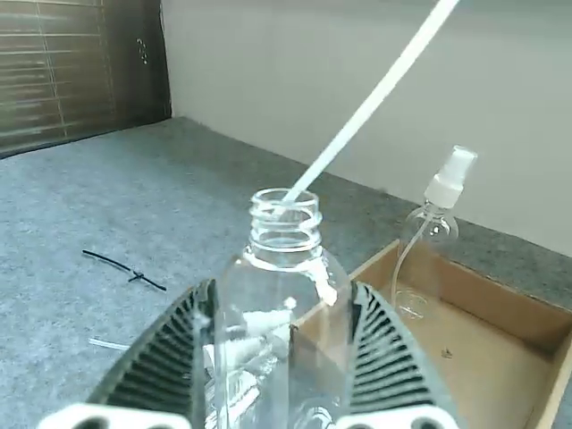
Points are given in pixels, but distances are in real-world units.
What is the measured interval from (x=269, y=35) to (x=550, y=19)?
345 millimetres

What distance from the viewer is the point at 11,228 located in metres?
0.432

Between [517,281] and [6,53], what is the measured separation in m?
0.698

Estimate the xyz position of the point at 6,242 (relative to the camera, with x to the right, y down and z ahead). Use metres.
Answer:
(-0.294, 0.028, 0.409)

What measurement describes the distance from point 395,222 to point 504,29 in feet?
0.731

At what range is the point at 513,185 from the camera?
0.440 m

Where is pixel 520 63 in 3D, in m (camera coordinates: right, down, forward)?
(0.218, -0.148, 0.393)

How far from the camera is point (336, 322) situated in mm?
111

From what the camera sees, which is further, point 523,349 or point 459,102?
point 459,102

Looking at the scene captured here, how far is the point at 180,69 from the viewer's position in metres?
0.718

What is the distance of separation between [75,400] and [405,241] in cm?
25.9

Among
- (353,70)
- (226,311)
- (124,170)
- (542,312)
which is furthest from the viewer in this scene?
(124,170)

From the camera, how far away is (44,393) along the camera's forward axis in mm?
267

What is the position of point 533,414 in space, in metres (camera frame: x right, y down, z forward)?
(0.152, 0.128, 0.258)

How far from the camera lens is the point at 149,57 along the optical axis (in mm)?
697

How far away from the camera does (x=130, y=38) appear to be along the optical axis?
66.2cm

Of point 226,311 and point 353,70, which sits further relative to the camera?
point 353,70

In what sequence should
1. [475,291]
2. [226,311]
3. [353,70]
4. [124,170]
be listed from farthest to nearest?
[124,170] → [353,70] → [475,291] → [226,311]

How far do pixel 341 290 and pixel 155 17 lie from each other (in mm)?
707

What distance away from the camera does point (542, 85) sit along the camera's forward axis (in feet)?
1.275

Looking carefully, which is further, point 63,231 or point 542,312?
point 63,231

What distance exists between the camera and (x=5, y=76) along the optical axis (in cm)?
56.5

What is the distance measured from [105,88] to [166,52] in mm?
125
